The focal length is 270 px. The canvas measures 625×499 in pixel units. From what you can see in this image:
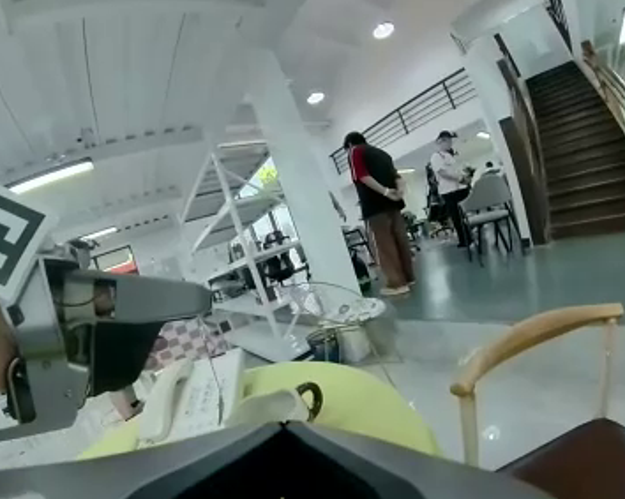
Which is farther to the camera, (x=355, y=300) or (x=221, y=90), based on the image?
(x=221, y=90)

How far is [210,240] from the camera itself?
2.939 meters

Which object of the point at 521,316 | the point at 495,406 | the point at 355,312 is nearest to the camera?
the point at 495,406

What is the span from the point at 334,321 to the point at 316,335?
0.393 metres

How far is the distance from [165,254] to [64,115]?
3.550 metres

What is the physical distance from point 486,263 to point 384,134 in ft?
18.016

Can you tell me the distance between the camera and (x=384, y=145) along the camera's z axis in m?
6.871

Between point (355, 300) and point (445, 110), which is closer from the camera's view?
point (355, 300)

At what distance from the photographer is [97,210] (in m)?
3.819

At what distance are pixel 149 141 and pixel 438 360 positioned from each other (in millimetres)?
3531

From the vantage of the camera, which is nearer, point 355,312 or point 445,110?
point 355,312

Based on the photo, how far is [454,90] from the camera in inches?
202.36

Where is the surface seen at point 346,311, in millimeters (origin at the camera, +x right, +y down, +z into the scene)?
(222, 386, 1649)

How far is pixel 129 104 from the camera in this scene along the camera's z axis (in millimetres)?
2143

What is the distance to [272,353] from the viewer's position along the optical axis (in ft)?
6.994

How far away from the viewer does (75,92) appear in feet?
5.285

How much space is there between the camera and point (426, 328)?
1546 mm

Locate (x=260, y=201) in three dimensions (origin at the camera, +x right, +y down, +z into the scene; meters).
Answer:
(-0.410, -0.387, 2.112)

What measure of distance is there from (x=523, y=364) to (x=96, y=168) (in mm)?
4584

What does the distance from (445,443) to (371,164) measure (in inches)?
84.21

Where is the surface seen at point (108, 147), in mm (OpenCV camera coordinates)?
(-2245, -1243, 2481)

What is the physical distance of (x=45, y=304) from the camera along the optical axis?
106 millimetres

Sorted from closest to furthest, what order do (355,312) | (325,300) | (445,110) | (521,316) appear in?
(521,316), (355,312), (325,300), (445,110)
